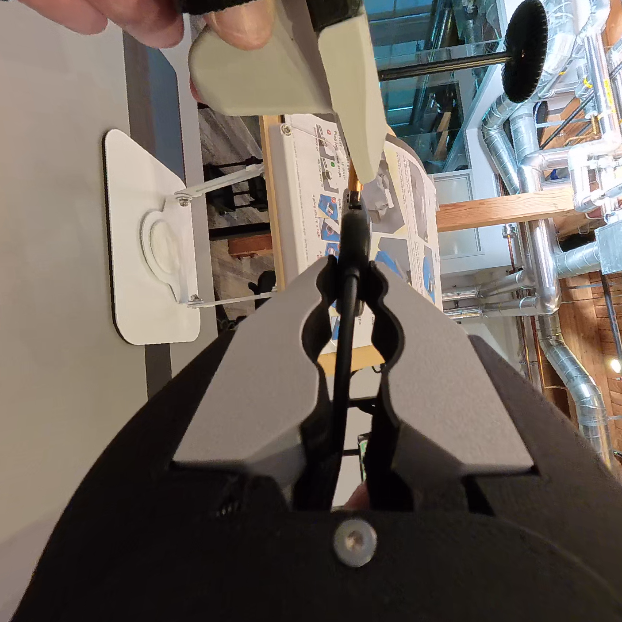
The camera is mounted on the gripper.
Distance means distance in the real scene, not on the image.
est. distance the point at (584, 390) to the point at (193, 102) - 3403 millimeters.
distance from camera to the point at (140, 370) - 394 millimeters.
depth diff the point at (584, 390) - the point at (67, 619) - 2672 millimeters.
depth to the point at (6, 382) - 261 millimeters.
